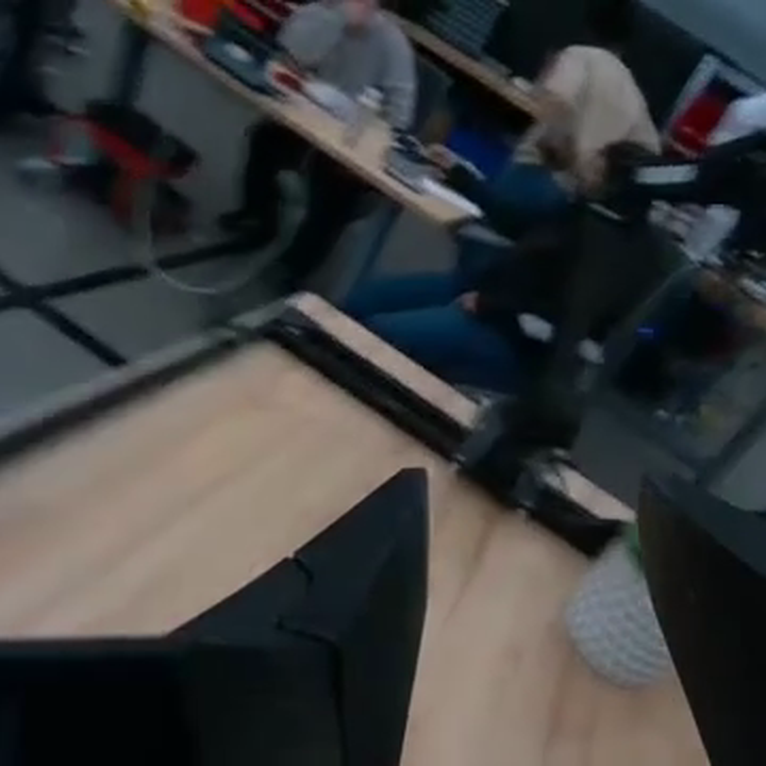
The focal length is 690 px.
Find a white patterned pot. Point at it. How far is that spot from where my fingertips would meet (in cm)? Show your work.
Where the fingertips would meet: at (536, 509), depth ≈ 11.0 cm
White patterned pot: at (611, 618), depth ≈ 71.2 cm
Ahead = object depth − fingertip depth = 71.2 − 11.0 = 60.2 cm
Right of the fingertips ≈ 13.4 cm
Down from the fingertips ≈ 21.8 cm
Distance = √(ahead² + right² + down²) = √(60.2² + 13.4² + 21.8²) = 65.4 cm
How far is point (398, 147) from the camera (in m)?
2.398
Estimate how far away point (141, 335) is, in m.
2.273
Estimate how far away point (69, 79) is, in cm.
311.6
